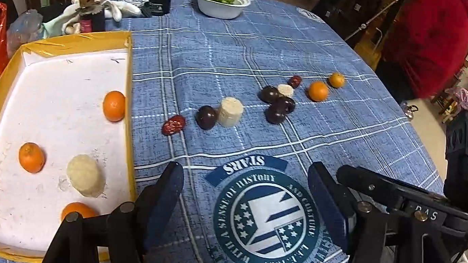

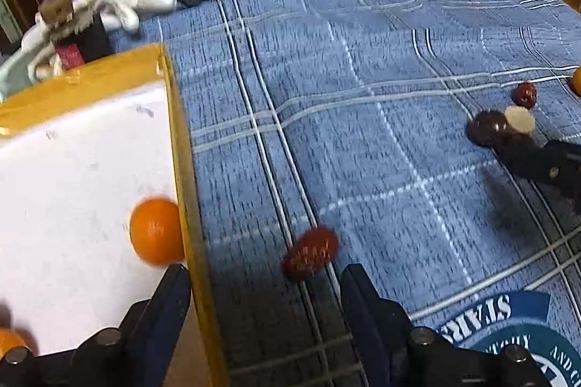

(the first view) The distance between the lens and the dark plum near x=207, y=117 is 240 mm.
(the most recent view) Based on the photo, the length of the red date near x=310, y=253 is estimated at 32 mm.
